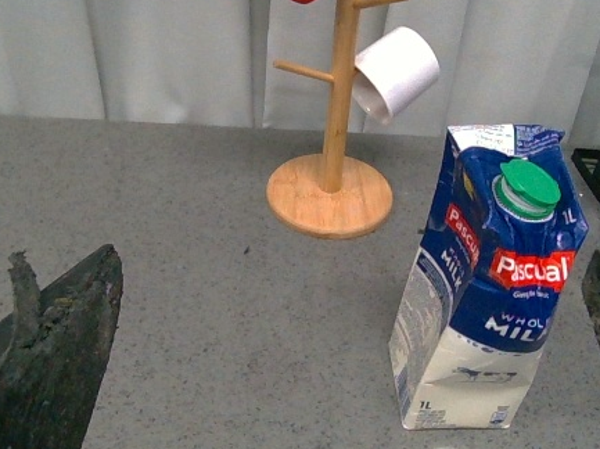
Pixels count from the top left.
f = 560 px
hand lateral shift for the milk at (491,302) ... Right 91 mm
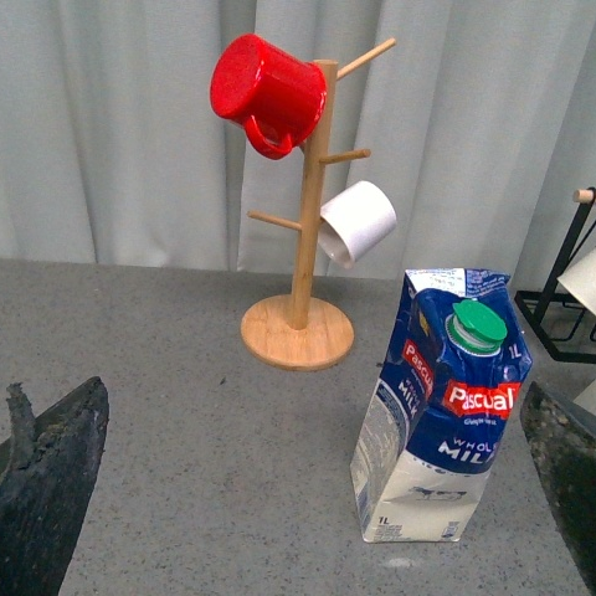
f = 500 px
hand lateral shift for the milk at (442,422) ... Right 92 mm
